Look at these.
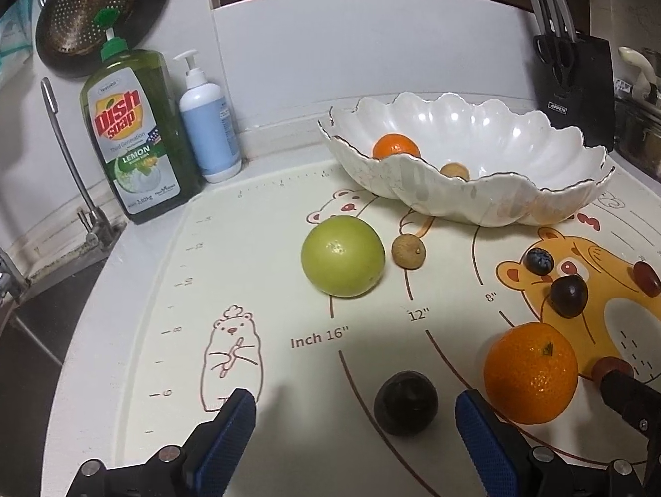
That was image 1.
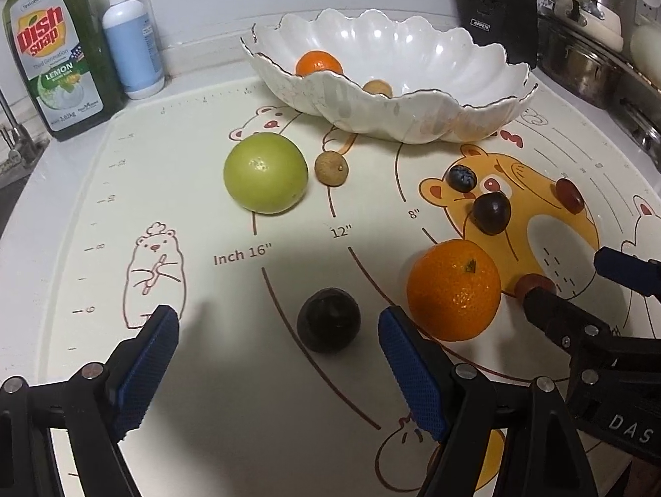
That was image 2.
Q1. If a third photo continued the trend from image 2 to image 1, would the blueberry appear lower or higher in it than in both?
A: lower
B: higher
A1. A: lower

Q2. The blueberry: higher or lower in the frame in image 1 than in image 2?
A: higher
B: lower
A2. B: lower

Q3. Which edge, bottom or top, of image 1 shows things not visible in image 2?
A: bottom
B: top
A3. B: top

